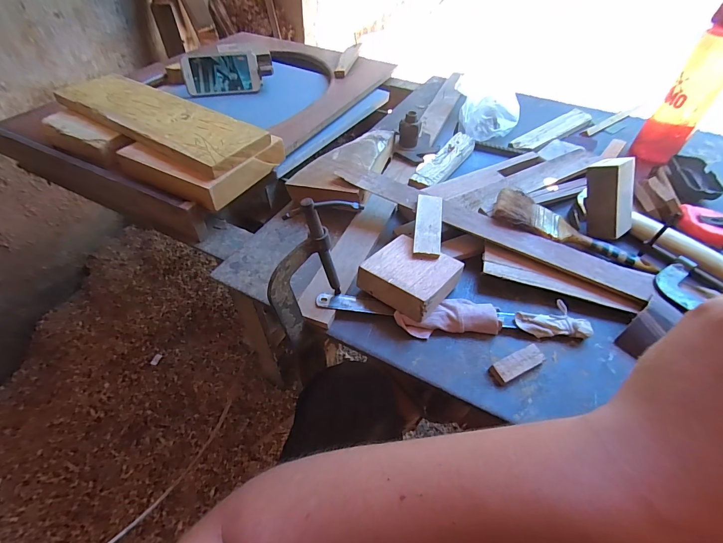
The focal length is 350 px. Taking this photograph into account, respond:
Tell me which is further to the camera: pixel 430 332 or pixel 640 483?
pixel 430 332

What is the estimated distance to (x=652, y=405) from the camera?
14.7 centimetres

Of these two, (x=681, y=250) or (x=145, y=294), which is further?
(x=145, y=294)

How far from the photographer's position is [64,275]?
1029 millimetres

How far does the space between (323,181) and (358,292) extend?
0.581 ft

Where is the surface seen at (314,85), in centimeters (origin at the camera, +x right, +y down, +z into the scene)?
(-11.1, -44.0, 83.3)

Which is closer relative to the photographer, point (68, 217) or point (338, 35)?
point (68, 217)

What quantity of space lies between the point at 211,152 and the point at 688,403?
51.0 centimetres

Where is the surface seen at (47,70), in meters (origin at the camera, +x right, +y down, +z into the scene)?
(-0.725, -0.464, 0.815)

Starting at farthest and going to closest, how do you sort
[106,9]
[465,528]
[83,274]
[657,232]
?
1. [83,274]
2. [106,9]
3. [657,232]
4. [465,528]

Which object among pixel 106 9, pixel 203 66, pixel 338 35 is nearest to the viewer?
pixel 203 66

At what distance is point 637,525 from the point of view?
0.431 ft

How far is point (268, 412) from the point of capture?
98.8 cm

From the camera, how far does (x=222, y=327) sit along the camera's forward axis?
3.507 ft

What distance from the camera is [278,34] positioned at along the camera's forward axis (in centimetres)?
120.1

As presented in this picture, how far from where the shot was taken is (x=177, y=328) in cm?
105.4

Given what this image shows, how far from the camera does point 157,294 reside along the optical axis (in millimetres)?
1074

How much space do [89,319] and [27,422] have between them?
0.933ft

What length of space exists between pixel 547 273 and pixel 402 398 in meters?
0.350

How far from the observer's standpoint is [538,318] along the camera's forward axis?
39.2 cm

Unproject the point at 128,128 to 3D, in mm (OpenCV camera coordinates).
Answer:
(-339, -208, 514)

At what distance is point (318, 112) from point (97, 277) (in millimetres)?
890

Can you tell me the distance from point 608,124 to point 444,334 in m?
0.644
